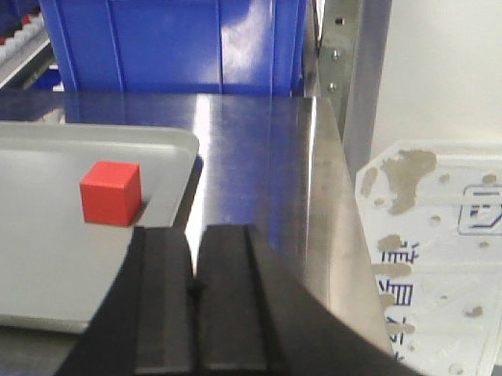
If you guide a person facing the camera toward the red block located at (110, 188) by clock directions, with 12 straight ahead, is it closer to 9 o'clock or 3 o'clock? 3 o'clock
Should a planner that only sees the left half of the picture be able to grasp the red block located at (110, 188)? yes
